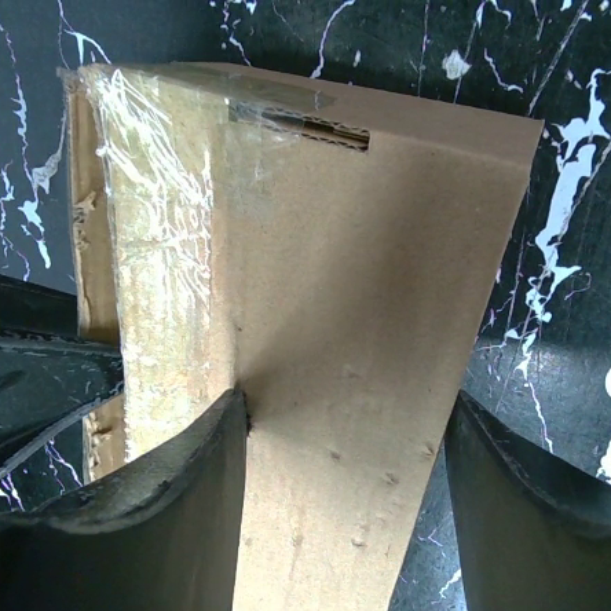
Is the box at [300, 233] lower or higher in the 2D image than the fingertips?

Higher

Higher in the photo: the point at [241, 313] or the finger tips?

The point at [241, 313]

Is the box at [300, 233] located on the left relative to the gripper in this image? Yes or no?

Yes

